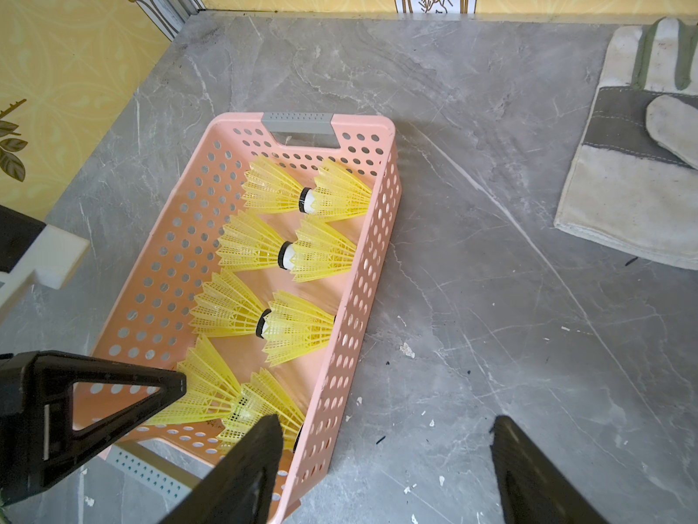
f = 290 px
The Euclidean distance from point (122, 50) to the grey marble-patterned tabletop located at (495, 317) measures 72.5 centimeters.
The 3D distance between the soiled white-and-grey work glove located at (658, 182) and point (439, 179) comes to 19.5 centimeters.
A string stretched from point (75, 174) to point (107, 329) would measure 43.9 centimeters.
